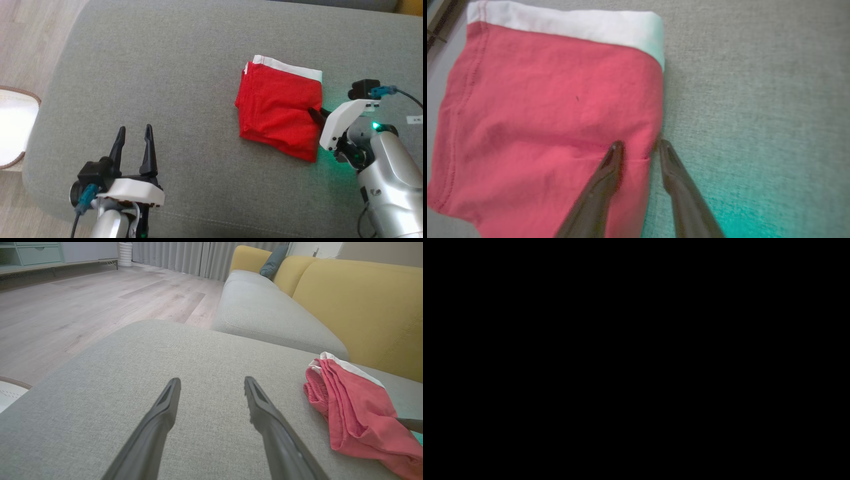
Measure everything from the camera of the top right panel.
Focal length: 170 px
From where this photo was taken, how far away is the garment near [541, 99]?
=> 10.7cm
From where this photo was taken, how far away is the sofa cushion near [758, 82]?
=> 9.6cm
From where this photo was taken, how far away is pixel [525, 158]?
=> 10.2cm
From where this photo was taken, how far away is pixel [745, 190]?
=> 8.1cm
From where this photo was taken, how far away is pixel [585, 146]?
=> 10.1cm
